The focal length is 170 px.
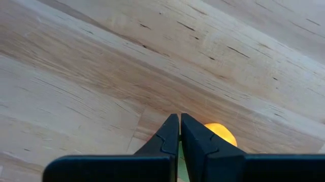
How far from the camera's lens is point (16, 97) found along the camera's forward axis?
0.12 meters

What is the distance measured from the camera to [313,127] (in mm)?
147

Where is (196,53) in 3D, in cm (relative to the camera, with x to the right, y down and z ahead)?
(2.3, -2.8, 12.4)

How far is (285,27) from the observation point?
4.91 inches

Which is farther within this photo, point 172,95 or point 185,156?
point 172,95

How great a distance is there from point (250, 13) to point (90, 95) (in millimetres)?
135

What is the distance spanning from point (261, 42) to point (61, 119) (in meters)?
0.17

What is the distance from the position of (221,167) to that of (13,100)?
0.15 metres

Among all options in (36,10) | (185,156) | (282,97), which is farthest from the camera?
(282,97)

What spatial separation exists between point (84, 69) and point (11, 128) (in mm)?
74

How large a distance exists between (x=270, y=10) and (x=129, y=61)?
0.366 ft

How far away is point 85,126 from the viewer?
0.13m

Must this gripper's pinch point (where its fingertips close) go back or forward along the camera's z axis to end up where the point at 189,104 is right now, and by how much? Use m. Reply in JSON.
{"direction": "forward", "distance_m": 0.023}

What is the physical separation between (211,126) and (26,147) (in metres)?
0.15

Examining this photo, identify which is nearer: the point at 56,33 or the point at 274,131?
the point at 56,33

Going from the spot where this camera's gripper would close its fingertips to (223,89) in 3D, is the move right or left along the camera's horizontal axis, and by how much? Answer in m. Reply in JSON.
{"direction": "right", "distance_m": 0.036}

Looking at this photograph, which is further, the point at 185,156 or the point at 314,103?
the point at 314,103

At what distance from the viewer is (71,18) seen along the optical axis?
11.1 centimetres

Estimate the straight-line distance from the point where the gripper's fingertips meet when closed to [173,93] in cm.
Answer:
2.6

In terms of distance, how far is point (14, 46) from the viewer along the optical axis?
11.2 centimetres

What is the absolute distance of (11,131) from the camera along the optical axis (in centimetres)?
12.5

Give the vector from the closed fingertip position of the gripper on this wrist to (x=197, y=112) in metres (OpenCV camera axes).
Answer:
(0.015, 0.000, 0.025)

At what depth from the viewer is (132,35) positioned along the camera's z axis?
0.12 metres

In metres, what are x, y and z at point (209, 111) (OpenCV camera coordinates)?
(0.036, 0.016, 0.135)

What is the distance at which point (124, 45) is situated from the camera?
118 millimetres

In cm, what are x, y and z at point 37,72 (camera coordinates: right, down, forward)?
(-9.3, -1.3, 11.7)

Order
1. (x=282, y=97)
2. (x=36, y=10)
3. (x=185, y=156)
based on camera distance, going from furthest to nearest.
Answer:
1. (x=282, y=97)
2. (x=36, y=10)
3. (x=185, y=156)
